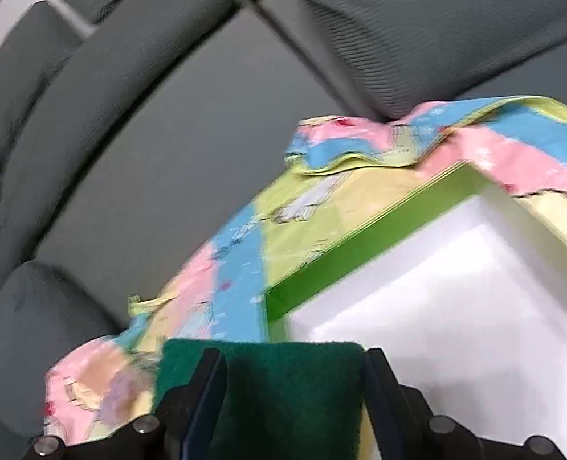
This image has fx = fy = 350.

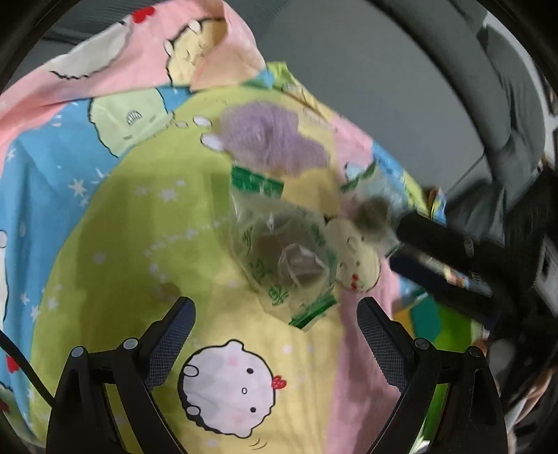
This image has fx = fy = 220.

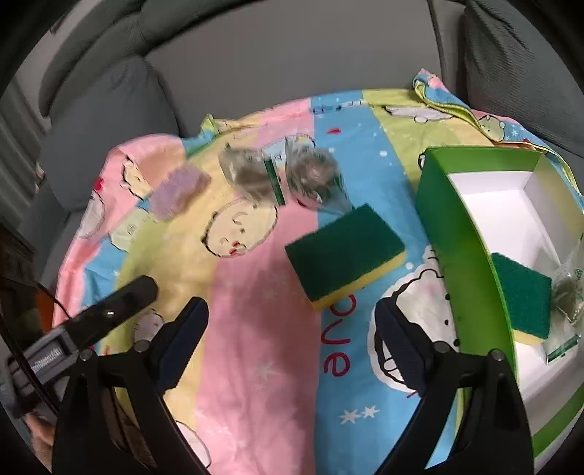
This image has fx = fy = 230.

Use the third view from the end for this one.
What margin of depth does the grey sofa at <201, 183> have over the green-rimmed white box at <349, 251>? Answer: It's 15.1 inches farther away.
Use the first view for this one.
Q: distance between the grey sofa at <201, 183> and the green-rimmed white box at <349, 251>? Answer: About 18.0 inches apart.
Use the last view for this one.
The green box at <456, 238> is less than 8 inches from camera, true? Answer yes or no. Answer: Yes
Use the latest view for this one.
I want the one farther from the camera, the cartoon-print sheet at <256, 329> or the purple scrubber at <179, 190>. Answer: It's the purple scrubber.
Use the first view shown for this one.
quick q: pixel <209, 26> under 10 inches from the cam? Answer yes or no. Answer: No
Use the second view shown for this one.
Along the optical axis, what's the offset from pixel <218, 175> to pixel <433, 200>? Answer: Pixel <433, 200> is farther by 11.6 inches.
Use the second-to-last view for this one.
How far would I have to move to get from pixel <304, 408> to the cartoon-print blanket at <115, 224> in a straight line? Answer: About 8.1 inches apart.
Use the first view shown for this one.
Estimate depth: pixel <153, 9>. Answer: Roughly 20.5 inches from the viewpoint.
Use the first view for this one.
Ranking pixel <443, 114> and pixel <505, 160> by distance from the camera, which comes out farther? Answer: Pixel <443, 114> is the farther one.
